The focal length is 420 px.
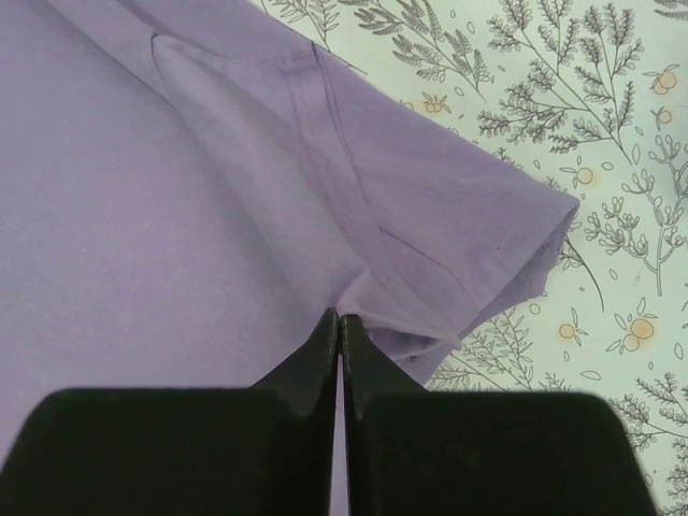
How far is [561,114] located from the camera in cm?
23.9

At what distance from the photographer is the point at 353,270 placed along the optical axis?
20.1cm

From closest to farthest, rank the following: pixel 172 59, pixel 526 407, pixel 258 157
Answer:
pixel 526 407
pixel 258 157
pixel 172 59

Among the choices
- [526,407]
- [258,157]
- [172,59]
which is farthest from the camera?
[172,59]

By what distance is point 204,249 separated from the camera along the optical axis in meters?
0.252

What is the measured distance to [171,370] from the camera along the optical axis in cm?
25.6

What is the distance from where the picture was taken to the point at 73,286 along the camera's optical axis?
258 millimetres

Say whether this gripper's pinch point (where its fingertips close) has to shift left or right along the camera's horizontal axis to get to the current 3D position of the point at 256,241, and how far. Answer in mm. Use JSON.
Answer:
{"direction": "left", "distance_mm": 51}

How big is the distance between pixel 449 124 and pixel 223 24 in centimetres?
14.4

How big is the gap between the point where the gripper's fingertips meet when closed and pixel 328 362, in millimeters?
54

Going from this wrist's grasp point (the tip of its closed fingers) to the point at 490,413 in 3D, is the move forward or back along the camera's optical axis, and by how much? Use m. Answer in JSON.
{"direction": "back", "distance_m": 0.116}

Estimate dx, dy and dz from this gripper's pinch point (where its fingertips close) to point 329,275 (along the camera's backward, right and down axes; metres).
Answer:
(-0.051, -0.006, -0.013)

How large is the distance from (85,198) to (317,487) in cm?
25.6

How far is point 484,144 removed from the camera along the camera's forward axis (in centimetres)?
24.2

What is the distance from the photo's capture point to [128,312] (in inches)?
10.08

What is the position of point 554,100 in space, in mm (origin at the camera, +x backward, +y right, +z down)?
(-239, 120, -93)

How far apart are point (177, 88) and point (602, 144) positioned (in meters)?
0.241

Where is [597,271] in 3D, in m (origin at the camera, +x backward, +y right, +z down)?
(-0.240, 0.145, 0.005)

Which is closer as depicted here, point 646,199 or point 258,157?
point 258,157

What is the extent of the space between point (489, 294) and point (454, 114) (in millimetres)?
105

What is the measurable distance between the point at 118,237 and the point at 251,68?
128mm

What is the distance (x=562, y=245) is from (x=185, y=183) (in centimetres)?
22.3

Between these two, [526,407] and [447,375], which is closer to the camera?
[526,407]

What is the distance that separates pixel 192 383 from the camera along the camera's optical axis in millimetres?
255

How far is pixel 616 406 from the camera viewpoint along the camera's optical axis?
24.2 cm

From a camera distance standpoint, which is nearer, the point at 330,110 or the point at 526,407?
the point at 526,407

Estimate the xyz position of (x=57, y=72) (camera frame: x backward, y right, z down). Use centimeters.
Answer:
(-25.4, -17.5, -11.6)
